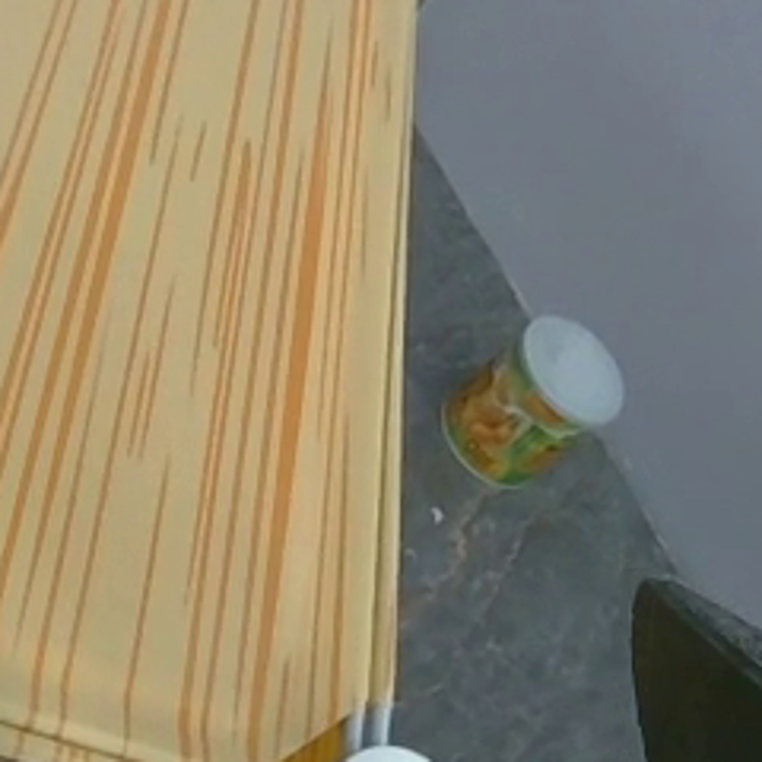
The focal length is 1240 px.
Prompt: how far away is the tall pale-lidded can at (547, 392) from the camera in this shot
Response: It's roughly 71.2 cm from the lens.

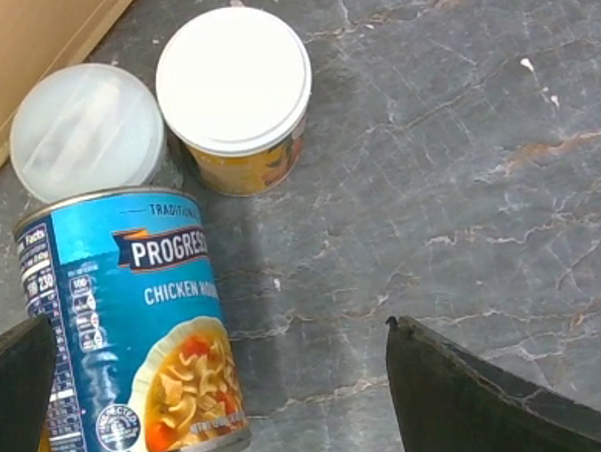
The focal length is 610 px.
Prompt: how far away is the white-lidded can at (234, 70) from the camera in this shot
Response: It's roughly 25.3 cm from the lens.

